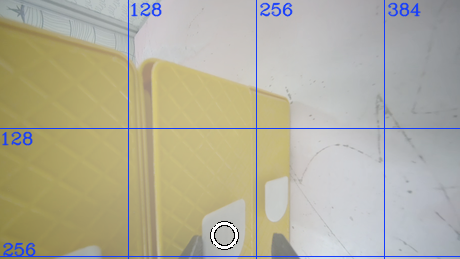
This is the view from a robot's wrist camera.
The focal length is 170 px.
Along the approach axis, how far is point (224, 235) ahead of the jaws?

0.4 in

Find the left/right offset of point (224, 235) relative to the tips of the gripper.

0.3 in to the left

